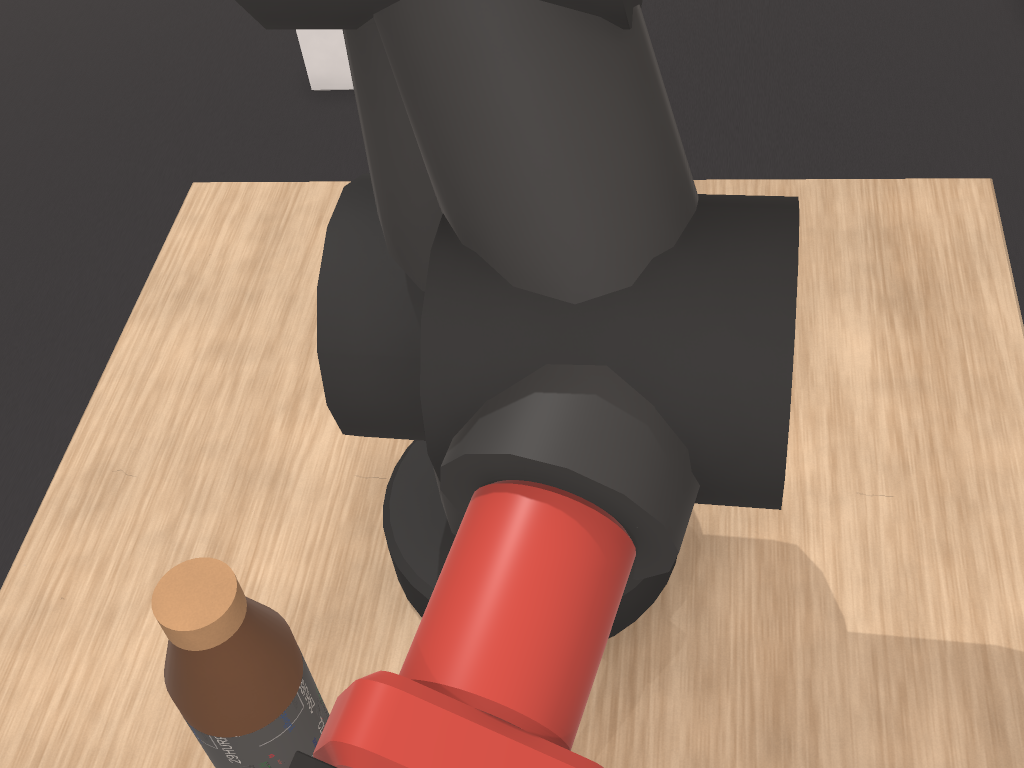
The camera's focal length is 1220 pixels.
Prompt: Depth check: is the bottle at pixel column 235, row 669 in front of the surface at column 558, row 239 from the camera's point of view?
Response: No.

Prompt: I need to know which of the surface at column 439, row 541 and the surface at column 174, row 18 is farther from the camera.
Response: surface at column 174, row 18

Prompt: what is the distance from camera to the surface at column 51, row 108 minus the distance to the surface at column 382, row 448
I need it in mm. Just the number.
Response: 1379

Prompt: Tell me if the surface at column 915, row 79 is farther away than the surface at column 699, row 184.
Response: Yes.

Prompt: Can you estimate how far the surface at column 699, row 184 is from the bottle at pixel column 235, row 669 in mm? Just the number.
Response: 461

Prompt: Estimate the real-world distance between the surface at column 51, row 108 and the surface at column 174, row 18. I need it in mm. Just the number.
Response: 299

